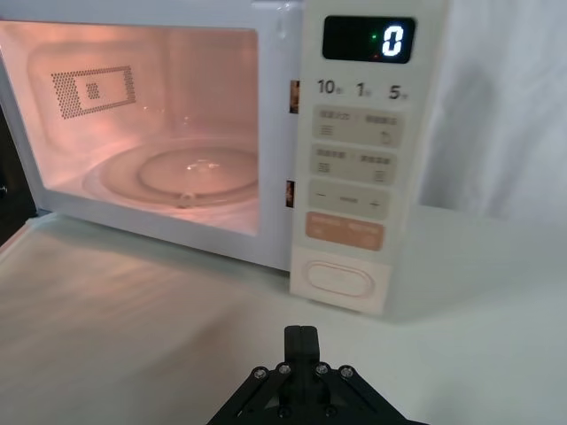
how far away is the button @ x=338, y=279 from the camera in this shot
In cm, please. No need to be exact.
29
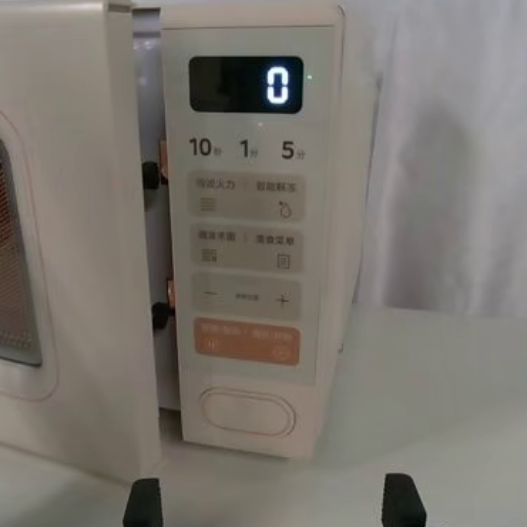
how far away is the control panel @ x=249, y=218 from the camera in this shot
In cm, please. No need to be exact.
28
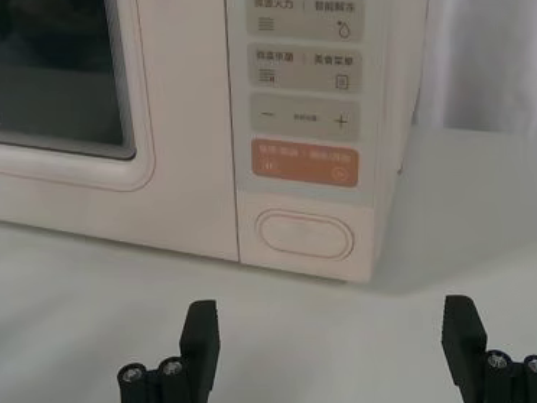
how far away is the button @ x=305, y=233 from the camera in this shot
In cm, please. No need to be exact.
32
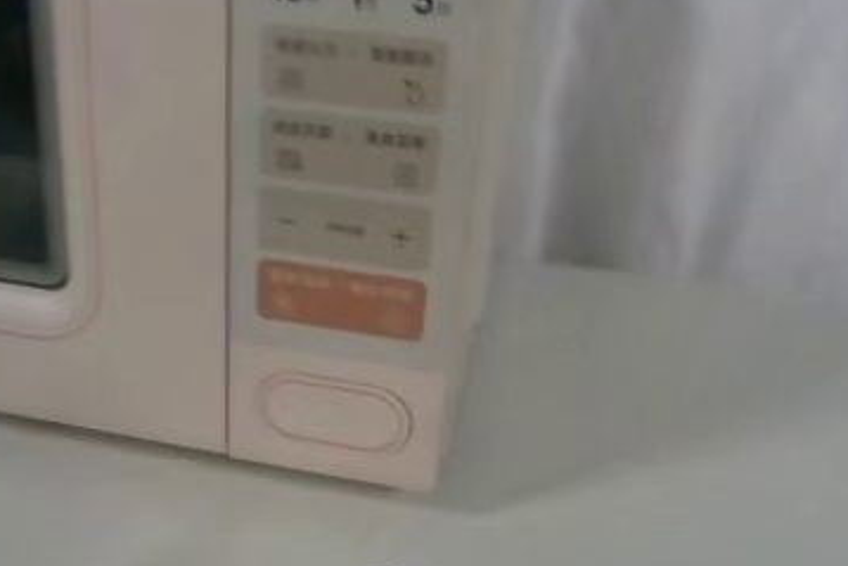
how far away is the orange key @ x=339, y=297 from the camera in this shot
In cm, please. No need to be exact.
32
